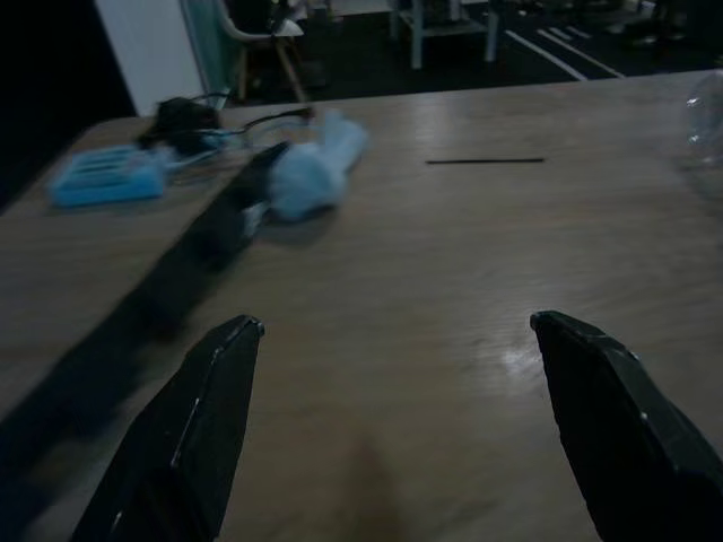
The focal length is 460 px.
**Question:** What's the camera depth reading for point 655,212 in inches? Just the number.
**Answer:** 12

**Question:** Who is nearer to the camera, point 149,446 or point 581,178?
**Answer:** point 149,446

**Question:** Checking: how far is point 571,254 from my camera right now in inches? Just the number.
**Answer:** 11

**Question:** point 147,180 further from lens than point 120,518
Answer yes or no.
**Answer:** yes

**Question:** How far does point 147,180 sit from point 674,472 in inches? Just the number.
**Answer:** 15

